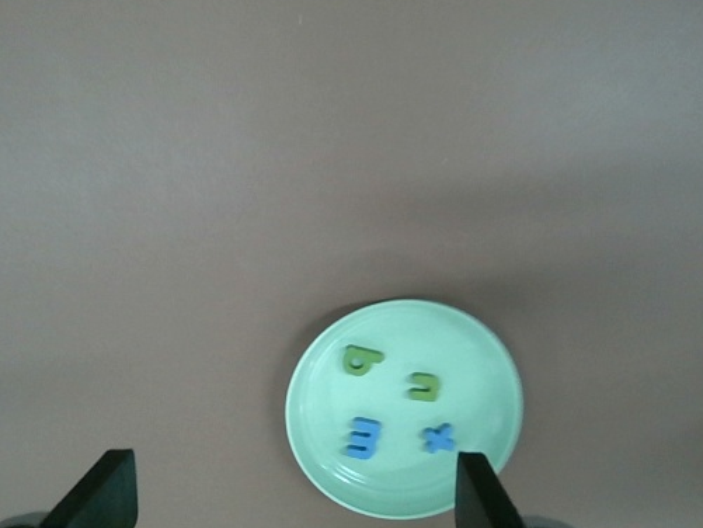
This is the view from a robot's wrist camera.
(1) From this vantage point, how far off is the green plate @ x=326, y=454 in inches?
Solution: 19.0
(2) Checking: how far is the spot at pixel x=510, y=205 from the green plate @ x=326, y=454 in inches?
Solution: 10.6
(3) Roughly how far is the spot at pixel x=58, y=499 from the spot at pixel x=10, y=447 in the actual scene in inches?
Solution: 2.5
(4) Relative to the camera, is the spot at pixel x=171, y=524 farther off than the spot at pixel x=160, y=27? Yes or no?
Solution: Yes
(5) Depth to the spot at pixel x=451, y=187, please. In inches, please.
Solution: 18.1
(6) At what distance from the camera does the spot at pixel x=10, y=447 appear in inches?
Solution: 18.5
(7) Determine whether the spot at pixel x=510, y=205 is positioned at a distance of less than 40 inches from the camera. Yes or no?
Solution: Yes
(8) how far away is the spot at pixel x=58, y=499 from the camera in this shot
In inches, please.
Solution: 19.0
